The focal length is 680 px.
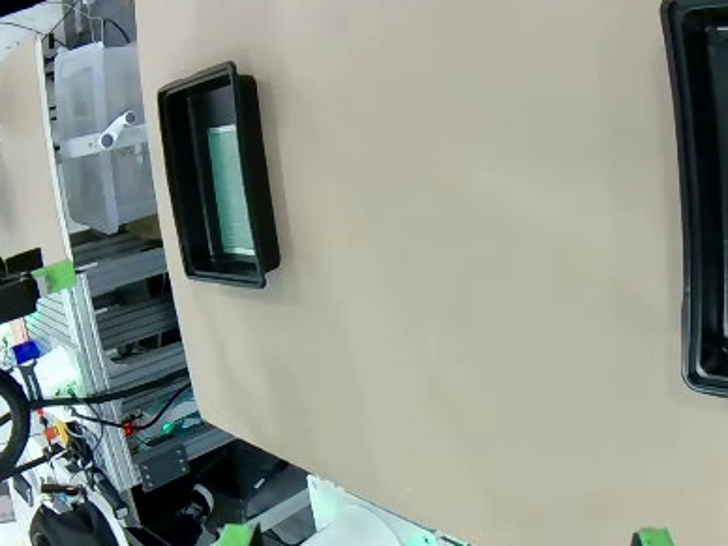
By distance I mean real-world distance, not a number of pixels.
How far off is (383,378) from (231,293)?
0.698 feet

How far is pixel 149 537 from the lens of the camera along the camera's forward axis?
206.9 cm

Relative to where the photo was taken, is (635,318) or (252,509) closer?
(635,318)

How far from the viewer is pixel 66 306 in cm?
161.6

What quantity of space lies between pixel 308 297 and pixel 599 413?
0.27m

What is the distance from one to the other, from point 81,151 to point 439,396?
4.703 feet

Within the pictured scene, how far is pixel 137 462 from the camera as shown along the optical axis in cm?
171.6

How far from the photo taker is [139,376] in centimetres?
172.0

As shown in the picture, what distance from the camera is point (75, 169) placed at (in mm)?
1845

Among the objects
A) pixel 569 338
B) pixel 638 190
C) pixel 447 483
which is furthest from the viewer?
pixel 447 483

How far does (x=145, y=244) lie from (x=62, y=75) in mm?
595

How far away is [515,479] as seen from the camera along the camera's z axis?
1.446 ft

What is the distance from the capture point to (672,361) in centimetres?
33.5

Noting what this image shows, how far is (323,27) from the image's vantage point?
47.7cm

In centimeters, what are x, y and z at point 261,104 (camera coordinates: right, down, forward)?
(-8.7, -14.3, 55.3)

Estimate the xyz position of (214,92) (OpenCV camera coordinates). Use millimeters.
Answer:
(-137, -166, 592)

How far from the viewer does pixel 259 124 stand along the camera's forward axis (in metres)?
0.55

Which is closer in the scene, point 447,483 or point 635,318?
point 635,318

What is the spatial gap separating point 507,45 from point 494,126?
0.162 feet

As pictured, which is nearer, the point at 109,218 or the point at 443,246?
the point at 443,246

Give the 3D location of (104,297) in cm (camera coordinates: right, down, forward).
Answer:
(-91.2, 6.7, 224.1)

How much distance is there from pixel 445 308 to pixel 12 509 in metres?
2.76

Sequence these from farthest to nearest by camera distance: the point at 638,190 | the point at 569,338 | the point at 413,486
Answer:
1. the point at 413,486
2. the point at 569,338
3. the point at 638,190
